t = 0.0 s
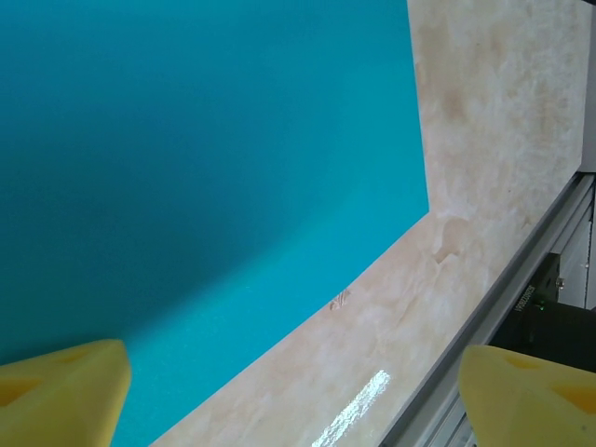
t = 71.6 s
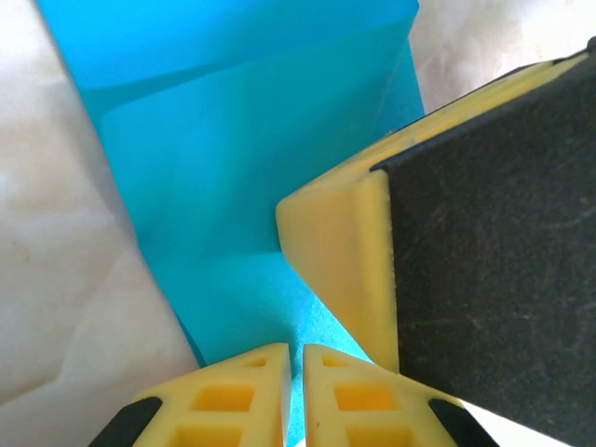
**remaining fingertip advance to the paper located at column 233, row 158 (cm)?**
About 1.2 cm.

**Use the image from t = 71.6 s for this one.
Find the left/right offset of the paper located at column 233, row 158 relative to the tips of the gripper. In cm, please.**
About 1.4 cm left.

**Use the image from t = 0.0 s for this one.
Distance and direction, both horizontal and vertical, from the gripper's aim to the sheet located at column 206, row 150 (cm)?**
Just 2.6 cm left and 4.5 cm up.

